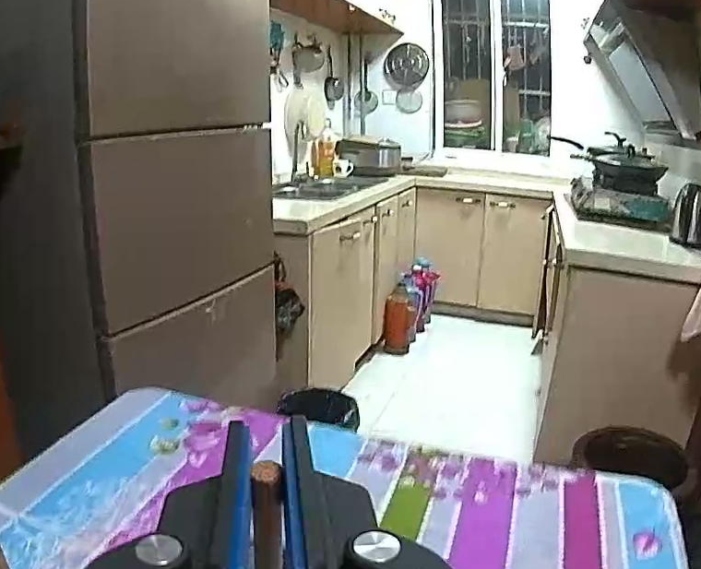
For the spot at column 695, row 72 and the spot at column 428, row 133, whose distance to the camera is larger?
The spot at column 428, row 133.

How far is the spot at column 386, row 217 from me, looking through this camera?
2.61 meters.

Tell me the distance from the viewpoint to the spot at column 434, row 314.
3.29 meters.

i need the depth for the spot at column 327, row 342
2.08 meters.

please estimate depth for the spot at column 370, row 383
2.45 meters.

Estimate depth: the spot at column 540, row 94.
3.28 meters.

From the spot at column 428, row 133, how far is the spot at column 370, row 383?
1.72 meters.

